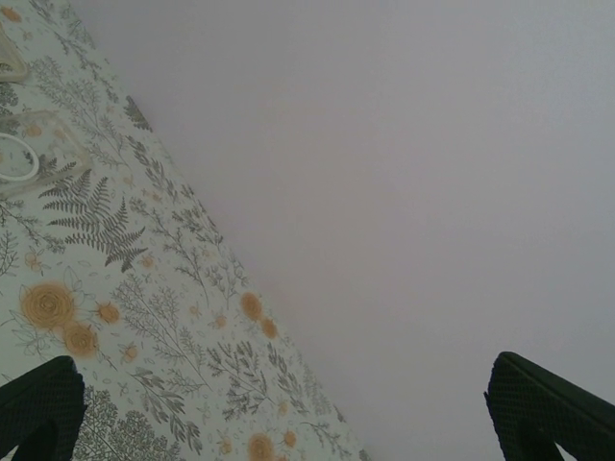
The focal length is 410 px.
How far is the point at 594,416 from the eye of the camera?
6.7cm

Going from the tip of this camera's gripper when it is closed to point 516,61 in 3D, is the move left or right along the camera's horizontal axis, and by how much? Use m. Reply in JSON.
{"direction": "right", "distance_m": 0.198}

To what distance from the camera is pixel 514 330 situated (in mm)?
481

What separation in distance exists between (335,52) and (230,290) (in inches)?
12.53

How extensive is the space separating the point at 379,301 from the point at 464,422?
0.639 ft

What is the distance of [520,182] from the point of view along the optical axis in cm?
42.9

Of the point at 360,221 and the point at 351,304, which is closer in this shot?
the point at 360,221

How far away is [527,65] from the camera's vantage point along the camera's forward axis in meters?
0.394

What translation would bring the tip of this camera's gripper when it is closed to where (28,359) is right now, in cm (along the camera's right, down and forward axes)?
(-22.3, 7.0, 22.3)

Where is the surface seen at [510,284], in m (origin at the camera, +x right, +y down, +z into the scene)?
(0.223, 0.060, 0.466)

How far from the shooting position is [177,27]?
1.666 feet

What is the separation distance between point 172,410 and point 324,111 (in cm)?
35.9

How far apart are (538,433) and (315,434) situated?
0.524 m

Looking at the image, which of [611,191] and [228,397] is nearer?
[611,191]

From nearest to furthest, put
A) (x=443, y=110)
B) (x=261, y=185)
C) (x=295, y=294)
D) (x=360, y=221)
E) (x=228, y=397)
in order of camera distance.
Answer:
1. (x=443, y=110)
2. (x=228, y=397)
3. (x=360, y=221)
4. (x=261, y=185)
5. (x=295, y=294)

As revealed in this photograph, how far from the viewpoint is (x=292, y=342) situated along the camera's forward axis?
23.54 inches

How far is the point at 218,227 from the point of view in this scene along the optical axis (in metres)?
0.582

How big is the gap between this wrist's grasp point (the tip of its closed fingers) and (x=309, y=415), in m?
0.509

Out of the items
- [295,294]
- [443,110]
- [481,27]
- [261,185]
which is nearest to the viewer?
[481,27]

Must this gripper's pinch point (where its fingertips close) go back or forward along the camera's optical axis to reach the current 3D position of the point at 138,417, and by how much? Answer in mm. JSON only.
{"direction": "forward", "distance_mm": 274}

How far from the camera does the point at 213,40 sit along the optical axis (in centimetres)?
49.7

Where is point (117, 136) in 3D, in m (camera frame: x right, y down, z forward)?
(-0.241, -0.119, 0.508)

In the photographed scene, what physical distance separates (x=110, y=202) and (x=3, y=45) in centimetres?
20.5

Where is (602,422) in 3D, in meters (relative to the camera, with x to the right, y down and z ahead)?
(0.045, 0.030, 0.066)

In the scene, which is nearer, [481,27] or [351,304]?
[481,27]

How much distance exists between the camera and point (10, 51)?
1.419 feet

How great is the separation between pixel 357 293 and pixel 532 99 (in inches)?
11.31
